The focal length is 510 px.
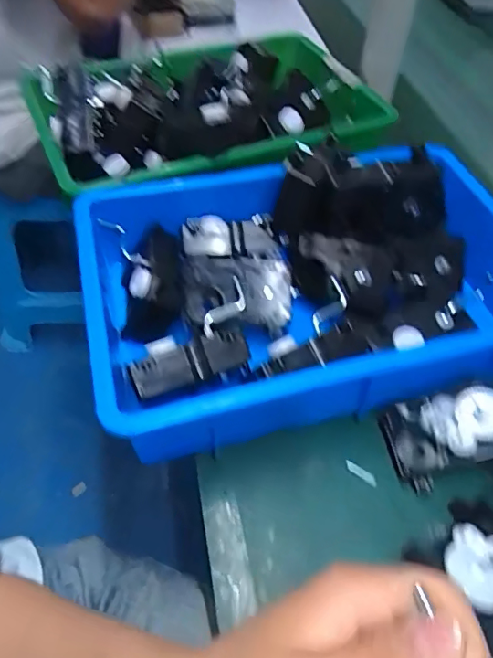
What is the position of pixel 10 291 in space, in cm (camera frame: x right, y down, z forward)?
(-60.0, -9.7, 133.4)

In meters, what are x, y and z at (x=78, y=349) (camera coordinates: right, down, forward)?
(-0.464, 0.056, 1.440)

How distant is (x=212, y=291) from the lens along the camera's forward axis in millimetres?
496

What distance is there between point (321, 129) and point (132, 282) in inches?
11.58

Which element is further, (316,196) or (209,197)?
(209,197)

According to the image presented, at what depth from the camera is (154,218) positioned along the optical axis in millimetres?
534

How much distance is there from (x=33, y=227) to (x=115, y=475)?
0.920 m

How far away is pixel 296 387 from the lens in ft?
1.235

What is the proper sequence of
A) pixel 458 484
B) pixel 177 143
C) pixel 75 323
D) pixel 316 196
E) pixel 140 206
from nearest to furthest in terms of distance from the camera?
1. pixel 458 484
2. pixel 316 196
3. pixel 140 206
4. pixel 177 143
5. pixel 75 323

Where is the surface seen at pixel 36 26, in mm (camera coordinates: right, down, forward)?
(-338, -488, 839)

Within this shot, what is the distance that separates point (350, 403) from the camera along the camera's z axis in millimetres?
424

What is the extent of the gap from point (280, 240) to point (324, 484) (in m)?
0.247

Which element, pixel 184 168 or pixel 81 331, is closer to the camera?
pixel 184 168

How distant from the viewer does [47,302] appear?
132.1 centimetres

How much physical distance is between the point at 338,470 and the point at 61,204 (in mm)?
811

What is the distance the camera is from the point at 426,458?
42.6cm

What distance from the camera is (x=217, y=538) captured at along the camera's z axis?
393mm

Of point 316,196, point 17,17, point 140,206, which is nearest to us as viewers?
point 316,196

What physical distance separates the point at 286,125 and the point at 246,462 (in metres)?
0.413

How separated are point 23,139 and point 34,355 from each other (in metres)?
0.644

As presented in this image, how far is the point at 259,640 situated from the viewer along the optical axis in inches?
7.79

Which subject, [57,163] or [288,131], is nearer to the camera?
[57,163]

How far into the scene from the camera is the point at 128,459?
4.148ft
